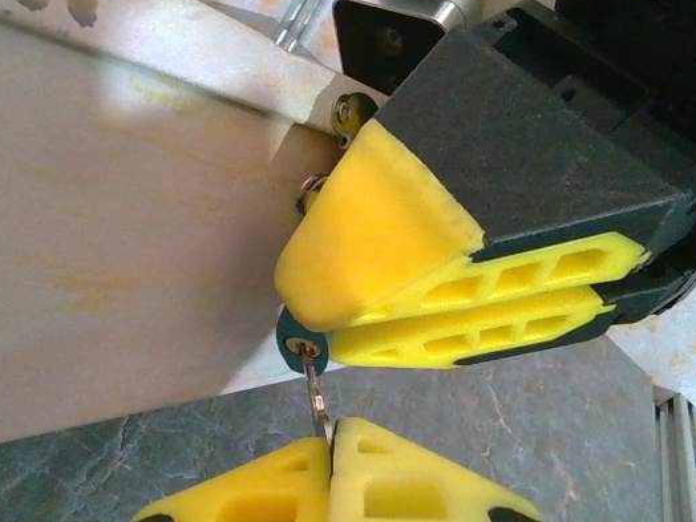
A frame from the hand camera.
Input: What's the depth to the blue padlock located at (302, 340)?
Output: about 10.8 centimeters
Input: Please tell me whether point (413, 48) or point (513, 272) is farther from the camera.
Output: point (413, 48)
Input: Ranking point (640, 353) and point (33, 494) by distance from the camera, which comes out farther?
Output: point (640, 353)
Input: What's the depth of point (412, 231) in this frame?
Output: about 8.9 centimeters
Input: Estimate how far from the lens point (643, 63) is.
Output: about 10.4 centimeters
Input: Camera-to-point (323, 335) range?
Output: about 10.6 centimeters
